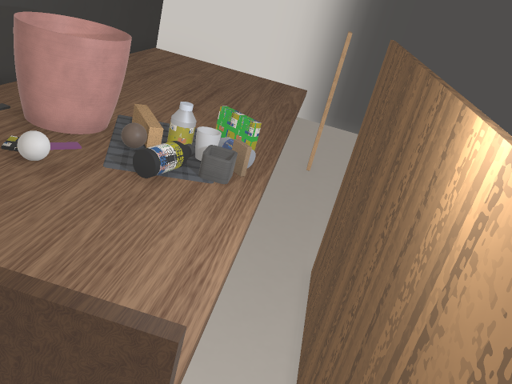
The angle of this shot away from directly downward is 67°.
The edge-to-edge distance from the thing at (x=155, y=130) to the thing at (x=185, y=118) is 0.5 in.
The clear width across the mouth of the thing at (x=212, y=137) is 2.1 in.
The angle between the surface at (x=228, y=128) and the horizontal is 90°.
